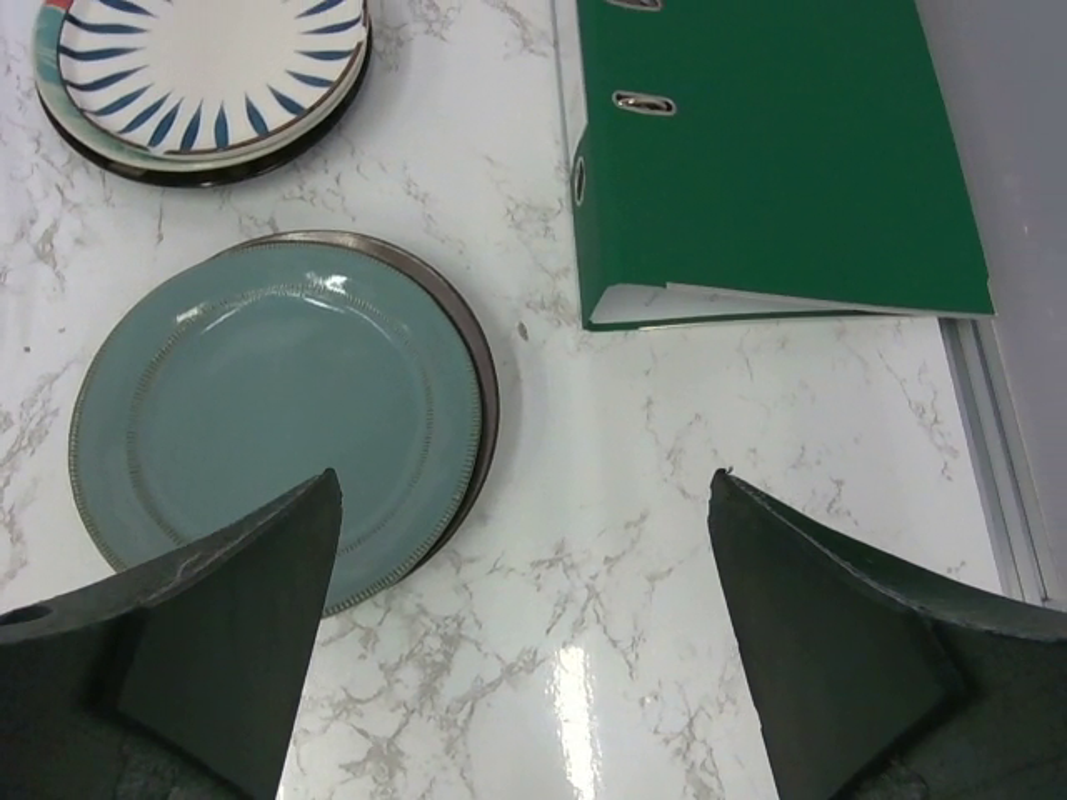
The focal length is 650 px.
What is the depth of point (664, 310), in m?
0.398
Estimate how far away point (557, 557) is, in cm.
37.9
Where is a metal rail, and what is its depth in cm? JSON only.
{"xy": [997, 450], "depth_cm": 42.0}
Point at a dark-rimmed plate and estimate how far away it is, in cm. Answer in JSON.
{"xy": [484, 375], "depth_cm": 37.7}
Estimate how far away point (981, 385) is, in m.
0.433
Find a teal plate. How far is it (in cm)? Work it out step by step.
Position in the image: (275, 409)
Opposite edges: (89, 369), (493, 458)
Apparent span = √((493 − 89)² + (458 − 369)²) = 414 px
True span ≈ 23.1 cm
Distance from the camera = focal length × true span ÷ apparent span = 650 × 23.1 ÷ 414 = 36.3 cm
